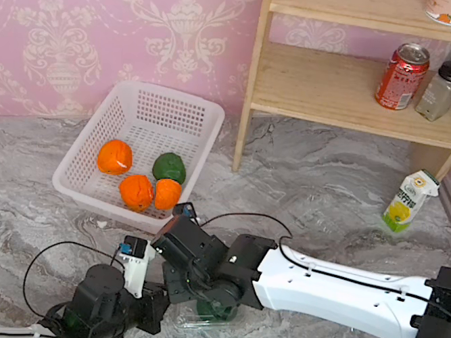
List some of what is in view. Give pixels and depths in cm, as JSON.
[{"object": "red soda can", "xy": [397, 85], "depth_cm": 89.8}, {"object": "wooden shelf", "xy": [403, 92], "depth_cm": 90.4}, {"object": "green white juice carton", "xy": [416, 189], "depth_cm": 93.5}, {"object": "glass spice jar", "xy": [435, 102], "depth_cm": 89.8}]
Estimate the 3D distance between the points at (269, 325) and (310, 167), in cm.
39.5
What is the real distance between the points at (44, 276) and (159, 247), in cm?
38.7
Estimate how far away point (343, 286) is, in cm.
51.9
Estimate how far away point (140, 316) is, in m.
0.779
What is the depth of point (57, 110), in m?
1.250
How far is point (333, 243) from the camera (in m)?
1.017
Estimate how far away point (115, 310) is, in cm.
71.7
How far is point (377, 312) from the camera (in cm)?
48.8
